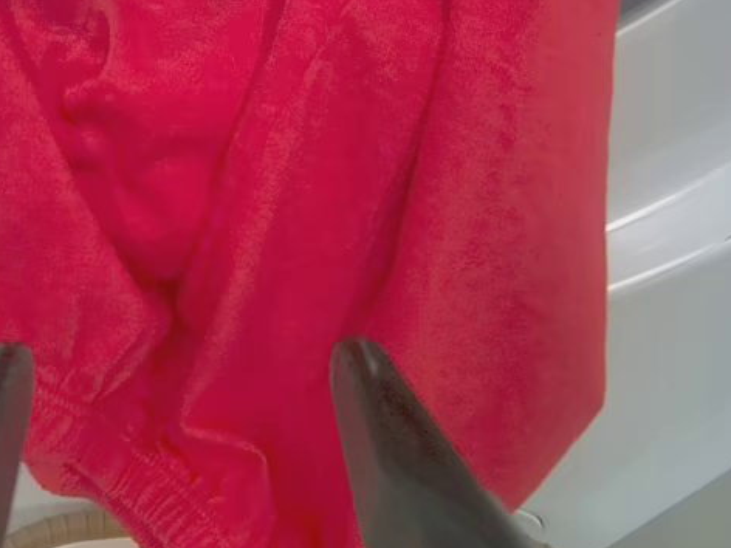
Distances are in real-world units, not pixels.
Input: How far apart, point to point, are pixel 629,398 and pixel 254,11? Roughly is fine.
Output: 233 mm.
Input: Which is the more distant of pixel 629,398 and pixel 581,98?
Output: Pixel 629,398.
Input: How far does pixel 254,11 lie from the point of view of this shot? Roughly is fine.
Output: 170 mm.
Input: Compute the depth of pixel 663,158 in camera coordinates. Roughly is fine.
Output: 243 mm.
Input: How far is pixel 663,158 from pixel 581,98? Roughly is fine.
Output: 80 mm.
